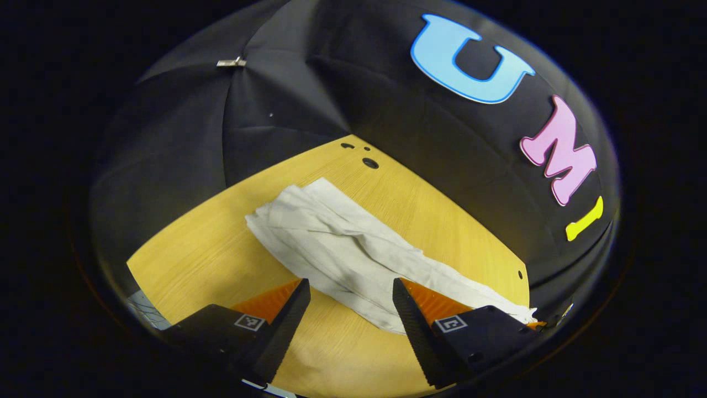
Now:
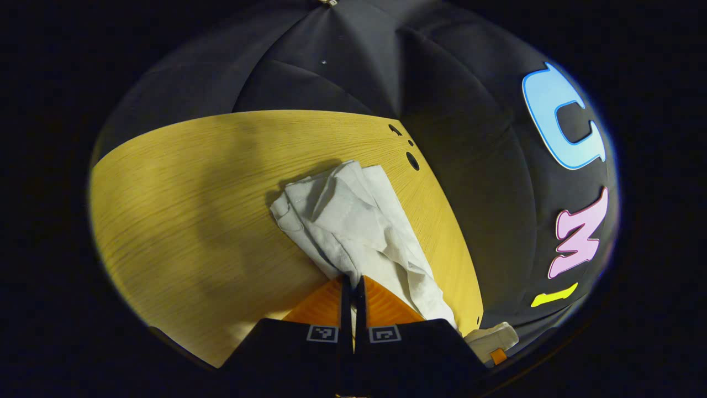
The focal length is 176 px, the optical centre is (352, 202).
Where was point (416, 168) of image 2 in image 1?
[375, 167]
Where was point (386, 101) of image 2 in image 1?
[333, 125]
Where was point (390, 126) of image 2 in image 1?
[342, 144]
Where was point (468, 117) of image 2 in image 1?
[394, 107]
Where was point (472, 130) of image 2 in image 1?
[403, 115]
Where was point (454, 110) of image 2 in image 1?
[382, 107]
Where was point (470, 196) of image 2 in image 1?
[437, 166]
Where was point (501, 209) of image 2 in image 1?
[467, 164]
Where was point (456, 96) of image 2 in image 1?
[376, 96]
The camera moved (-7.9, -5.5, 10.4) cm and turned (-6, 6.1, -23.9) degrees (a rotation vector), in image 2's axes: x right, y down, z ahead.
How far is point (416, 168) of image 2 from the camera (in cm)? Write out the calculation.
In image 1: (375, 167)
Lens distortion: too large to triangulate
Estimated depth ≈ 39.8 cm
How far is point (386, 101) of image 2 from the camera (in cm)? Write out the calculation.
In image 1: (333, 125)
Lens distortion: too large to triangulate
Estimated depth ≈ 44.1 cm
